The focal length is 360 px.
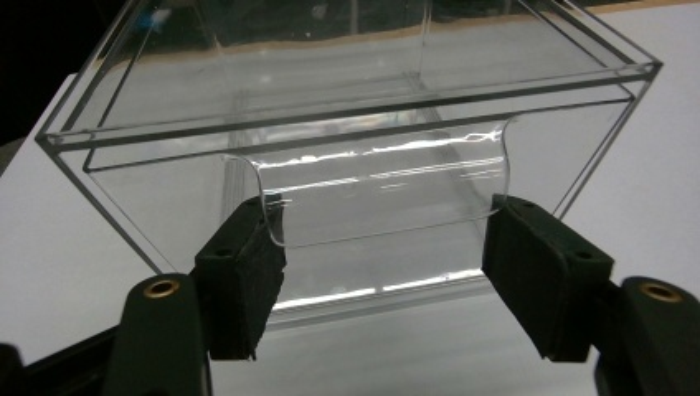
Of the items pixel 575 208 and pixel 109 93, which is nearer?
pixel 109 93

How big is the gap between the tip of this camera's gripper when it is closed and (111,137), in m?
0.07

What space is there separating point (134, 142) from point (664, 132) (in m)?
0.31

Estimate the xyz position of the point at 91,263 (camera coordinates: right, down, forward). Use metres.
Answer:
(-0.142, 0.036, 0.195)

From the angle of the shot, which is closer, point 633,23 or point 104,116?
point 104,116

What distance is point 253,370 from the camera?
0.16m

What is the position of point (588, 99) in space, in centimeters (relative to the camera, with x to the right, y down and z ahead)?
(6.8, -2.8, 10.1)

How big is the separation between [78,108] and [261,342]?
4.68 inches

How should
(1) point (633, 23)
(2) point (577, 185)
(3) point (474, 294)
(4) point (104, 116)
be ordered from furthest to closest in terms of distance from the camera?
(1) point (633, 23)
(3) point (474, 294)
(2) point (577, 185)
(4) point (104, 116)

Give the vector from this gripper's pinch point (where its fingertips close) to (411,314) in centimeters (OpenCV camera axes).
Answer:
(2.0, 4.8, 5.7)

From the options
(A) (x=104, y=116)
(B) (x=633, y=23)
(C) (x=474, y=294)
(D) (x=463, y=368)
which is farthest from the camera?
(B) (x=633, y=23)

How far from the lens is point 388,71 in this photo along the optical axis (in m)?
0.29

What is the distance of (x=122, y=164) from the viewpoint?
91 mm

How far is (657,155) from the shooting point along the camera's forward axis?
23.1 cm

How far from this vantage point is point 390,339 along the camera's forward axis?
0.16 meters

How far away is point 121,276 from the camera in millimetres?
189

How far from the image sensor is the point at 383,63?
296mm

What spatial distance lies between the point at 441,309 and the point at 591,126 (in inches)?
4.03

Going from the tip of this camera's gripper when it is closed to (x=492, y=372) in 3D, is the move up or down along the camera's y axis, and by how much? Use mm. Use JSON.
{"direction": "down", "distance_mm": 67}

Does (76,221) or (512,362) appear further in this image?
(76,221)

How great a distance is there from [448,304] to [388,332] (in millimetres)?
32

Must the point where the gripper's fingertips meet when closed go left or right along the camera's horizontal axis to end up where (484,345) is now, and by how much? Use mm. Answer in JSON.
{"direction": "right", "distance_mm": 51}

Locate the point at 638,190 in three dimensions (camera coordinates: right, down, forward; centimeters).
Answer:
(17.3, -0.5, 21.3)

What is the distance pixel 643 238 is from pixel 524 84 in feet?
0.57

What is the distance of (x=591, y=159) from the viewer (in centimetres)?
12.2

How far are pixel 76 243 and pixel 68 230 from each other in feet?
0.05

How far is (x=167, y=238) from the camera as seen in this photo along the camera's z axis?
0.10m
